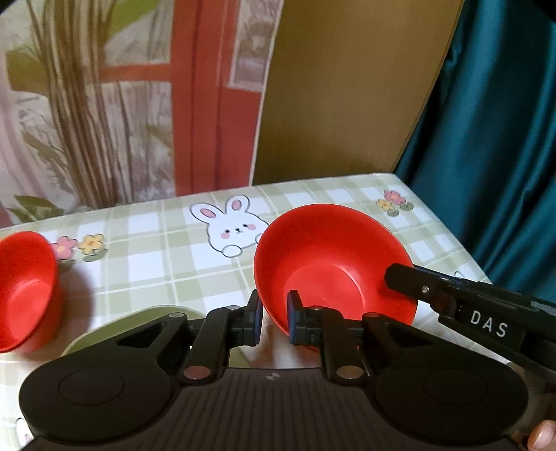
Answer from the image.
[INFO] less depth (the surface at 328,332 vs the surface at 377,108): The surface at 328,332.
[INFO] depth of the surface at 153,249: 9.7 inches.
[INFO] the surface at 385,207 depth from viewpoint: 14.7 inches.
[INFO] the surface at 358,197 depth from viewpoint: 14.8 inches.
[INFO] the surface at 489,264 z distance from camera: 14.5 inches.
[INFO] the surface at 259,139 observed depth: 12.7 inches.
